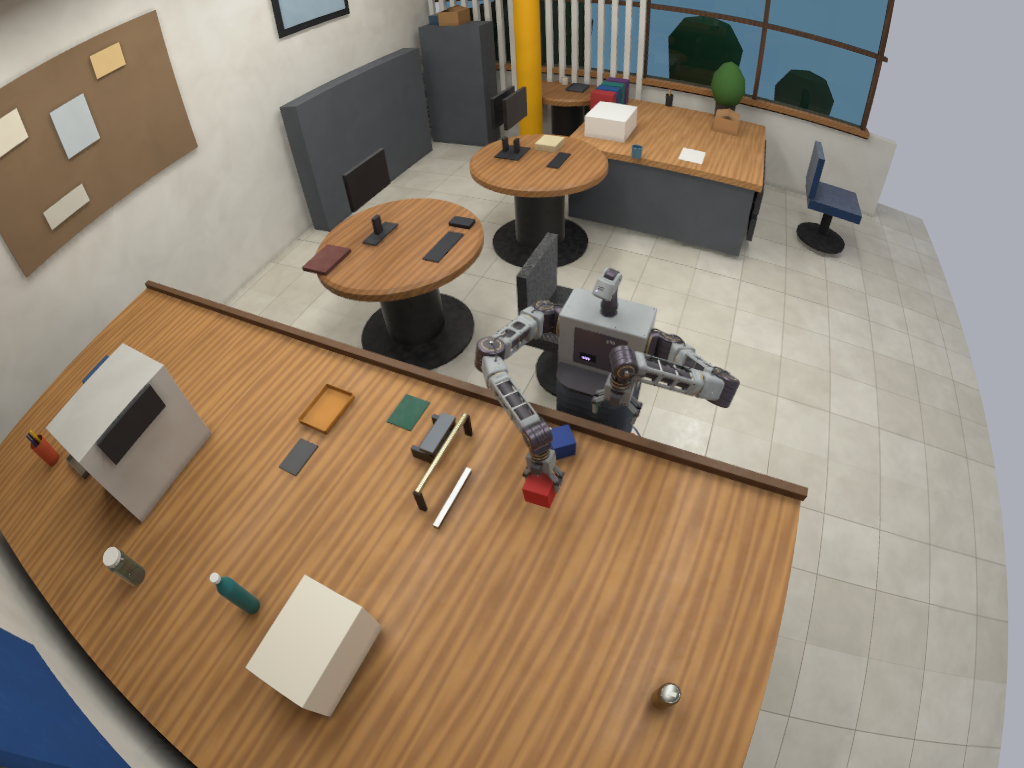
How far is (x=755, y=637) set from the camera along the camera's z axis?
1422 millimetres

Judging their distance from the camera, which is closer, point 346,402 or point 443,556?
point 443,556

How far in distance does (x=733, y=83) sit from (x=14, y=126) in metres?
5.84

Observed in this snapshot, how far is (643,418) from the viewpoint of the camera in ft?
10.35

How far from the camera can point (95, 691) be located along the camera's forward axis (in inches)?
54.23

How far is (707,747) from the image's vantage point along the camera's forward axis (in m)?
1.21

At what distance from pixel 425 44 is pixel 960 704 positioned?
7.52 meters

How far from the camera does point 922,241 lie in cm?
452.0

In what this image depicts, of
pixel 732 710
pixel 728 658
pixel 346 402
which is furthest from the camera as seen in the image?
pixel 346 402

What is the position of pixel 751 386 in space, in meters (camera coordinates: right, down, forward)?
(1.609, 0.017, 3.274)

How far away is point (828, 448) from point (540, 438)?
237.1cm

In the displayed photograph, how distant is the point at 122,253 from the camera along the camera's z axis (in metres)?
3.06

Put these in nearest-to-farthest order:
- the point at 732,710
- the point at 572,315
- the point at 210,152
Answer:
the point at 732,710 < the point at 572,315 < the point at 210,152

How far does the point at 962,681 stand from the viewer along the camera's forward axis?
1.79 m

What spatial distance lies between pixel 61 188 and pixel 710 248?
507.9 centimetres

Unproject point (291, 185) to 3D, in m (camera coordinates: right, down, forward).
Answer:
(-2.123, -1.911, 4.497)

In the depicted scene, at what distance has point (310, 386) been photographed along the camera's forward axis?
7.348ft

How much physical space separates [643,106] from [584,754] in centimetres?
544.9

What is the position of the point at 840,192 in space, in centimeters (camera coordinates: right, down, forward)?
(312.2, -182.0, 407.8)

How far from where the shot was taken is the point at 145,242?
322.8cm

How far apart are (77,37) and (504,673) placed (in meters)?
4.26

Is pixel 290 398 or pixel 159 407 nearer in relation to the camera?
pixel 159 407

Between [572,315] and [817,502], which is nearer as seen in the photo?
[572,315]
